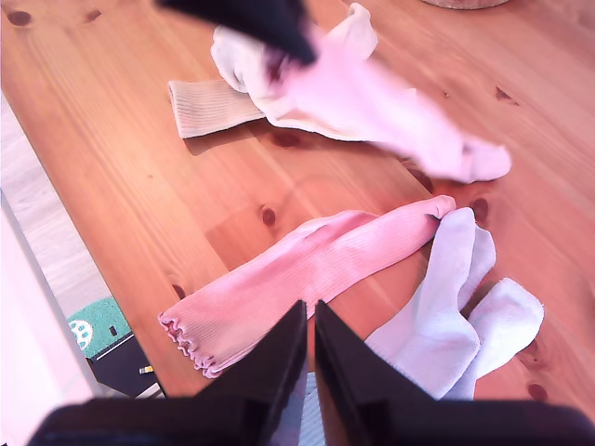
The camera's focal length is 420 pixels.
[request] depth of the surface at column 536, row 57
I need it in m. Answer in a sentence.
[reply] The surface at column 536, row 57 lies at roughly 0.446 m from the camera.
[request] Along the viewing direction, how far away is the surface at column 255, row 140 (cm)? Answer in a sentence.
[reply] The distance between the lens and the surface at column 255, row 140 is 40.6 cm.
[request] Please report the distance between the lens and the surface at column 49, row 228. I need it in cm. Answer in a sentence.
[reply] From where the picture was taken, the surface at column 49, row 228 is about 119.0 cm away.
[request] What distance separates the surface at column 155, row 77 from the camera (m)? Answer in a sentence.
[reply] The camera sees the surface at column 155, row 77 at a depth of 0.442 m.
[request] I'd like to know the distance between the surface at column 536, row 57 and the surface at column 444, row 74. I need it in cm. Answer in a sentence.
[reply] distance from the surface at column 536, row 57 to the surface at column 444, row 74 is roughly 10.3 cm
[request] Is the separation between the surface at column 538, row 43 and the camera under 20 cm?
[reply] no
